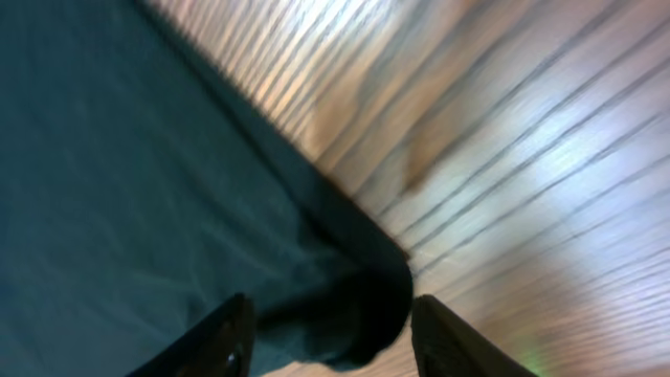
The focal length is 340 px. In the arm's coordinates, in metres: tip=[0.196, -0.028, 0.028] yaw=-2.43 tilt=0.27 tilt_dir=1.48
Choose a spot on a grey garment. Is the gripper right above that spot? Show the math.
Grey garment: pixel (157, 224)
Spot straight below the gripper: (351, 226)
Error right in the picture ≈ -0.087 m
Error up in the picture ≈ -0.016 m
Picture right, in the arm's axes = (cos(yaw), sin(yaw)) = (cos(-2.43), sin(-2.43)) = (-0.757, -0.653)
Picture up, in the arm's axes = (-sin(yaw), cos(yaw)) = (0.653, -0.757)
Move = error right × picture right + error up × picture up = -0.087 × (-0.757, -0.653) + (-0.016) × (0.653, -0.757) = (0.055, 0.069) m
Target = tip + move = (0.196, -0.028) + (0.055, 0.069) = (0.251, 0.041) m
Length of the move = √(0.055² + 0.069²) = 0.088 m
Lined up (within 0.02 m)? 0.088 ≥ 0.02, so no
